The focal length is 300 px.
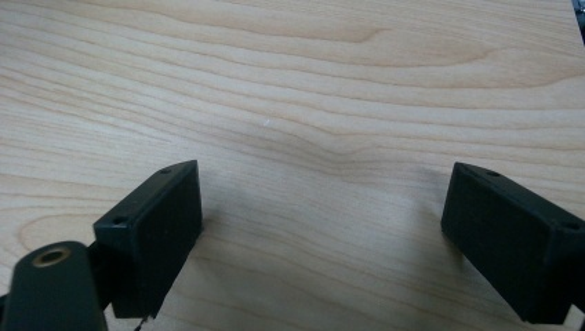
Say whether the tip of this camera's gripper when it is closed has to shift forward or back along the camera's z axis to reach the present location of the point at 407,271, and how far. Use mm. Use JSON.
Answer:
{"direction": "back", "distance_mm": 18}

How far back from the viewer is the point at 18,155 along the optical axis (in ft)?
0.376

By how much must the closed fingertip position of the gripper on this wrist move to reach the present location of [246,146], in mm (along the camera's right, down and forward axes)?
(-26, -14, 3)

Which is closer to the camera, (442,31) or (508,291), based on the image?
(508,291)

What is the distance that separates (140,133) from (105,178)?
2.1 centimetres

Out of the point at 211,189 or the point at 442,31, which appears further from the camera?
the point at 442,31

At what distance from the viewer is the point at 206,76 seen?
0.433ft

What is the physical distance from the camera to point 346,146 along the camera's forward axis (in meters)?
0.115

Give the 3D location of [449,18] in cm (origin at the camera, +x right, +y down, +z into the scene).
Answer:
(7.8, -7.3, 14.9)

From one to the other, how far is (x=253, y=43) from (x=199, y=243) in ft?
0.309

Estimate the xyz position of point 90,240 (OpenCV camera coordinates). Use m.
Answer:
(-0.068, 0.025, 0.100)

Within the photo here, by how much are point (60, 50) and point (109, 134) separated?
0.060m

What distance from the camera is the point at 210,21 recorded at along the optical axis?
149 millimetres

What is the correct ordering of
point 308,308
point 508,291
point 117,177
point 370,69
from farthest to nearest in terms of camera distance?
point 370,69 → point 117,177 → point 308,308 → point 508,291

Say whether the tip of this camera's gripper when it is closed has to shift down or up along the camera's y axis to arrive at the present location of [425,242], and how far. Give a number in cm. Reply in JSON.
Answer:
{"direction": "down", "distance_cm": 1.9}

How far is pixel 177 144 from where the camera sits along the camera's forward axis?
4.59 inches

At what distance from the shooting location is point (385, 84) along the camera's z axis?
0.423ft

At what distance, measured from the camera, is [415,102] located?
4.90 inches

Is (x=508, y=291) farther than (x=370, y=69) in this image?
No

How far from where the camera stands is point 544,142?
11.6 centimetres

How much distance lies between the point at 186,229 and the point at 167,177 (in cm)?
1.5

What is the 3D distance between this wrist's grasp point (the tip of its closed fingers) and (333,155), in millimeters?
12

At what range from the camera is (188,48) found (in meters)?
0.140

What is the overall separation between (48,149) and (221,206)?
0.242ft

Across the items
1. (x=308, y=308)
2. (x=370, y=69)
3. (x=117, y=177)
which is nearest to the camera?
(x=308, y=308)

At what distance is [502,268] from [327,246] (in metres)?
0.047

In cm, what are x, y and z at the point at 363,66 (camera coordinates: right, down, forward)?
(3.2, -4.4, 13.4)
